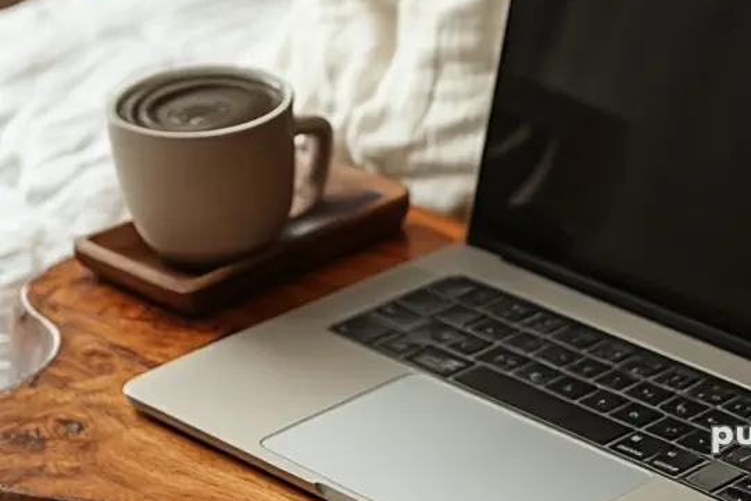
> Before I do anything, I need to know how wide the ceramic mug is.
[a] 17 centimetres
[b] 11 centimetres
b
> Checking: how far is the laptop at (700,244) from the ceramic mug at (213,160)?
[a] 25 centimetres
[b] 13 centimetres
a
